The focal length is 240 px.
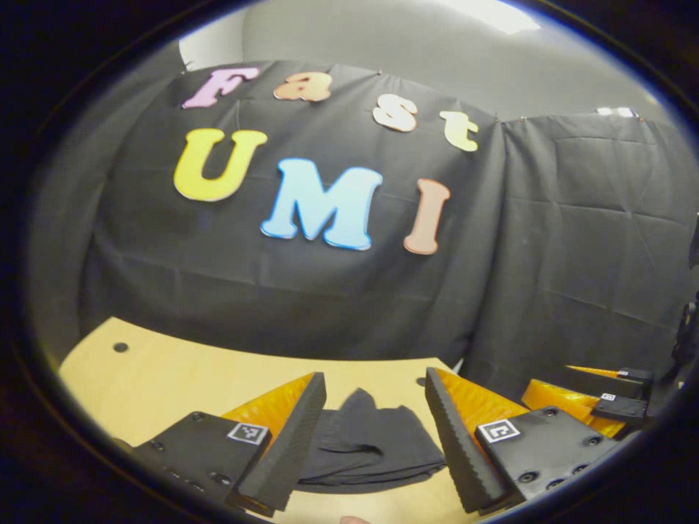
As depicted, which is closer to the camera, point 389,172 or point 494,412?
point 494,412

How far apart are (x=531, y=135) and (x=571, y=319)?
3.741 ft

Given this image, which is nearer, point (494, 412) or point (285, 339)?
point (494, 412)

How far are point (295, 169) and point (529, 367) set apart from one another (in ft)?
4.284

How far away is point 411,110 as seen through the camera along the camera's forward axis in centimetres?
94.6

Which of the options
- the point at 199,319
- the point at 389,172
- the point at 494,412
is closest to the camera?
the point at 494,412

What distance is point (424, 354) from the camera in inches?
37.05

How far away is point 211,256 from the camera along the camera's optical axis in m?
0.741

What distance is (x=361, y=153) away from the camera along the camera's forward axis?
879mm

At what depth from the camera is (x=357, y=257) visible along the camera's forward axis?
0.861m

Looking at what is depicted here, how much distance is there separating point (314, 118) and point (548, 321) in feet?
4.519

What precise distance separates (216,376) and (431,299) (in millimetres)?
876

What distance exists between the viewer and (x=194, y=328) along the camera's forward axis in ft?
2.334

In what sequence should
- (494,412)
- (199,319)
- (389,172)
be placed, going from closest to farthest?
(494,412) < (199,319) < (389,172)

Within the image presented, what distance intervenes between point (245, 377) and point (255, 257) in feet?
1.489

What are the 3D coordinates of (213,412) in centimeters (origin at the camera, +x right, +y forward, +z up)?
(-31.8, 34.7, -37.0)

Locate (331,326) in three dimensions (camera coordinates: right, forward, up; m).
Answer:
(-0.070, 0.833, -0.270)

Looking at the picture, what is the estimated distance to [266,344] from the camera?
30.49 inches

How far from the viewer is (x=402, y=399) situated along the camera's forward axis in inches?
21.18

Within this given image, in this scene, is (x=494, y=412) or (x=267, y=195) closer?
(x=494, y=412)

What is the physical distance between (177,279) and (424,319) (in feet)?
3.370

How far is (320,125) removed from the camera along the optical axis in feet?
2.755

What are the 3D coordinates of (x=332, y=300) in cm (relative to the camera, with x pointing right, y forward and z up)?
(-6.4, 83.5, -15.7)
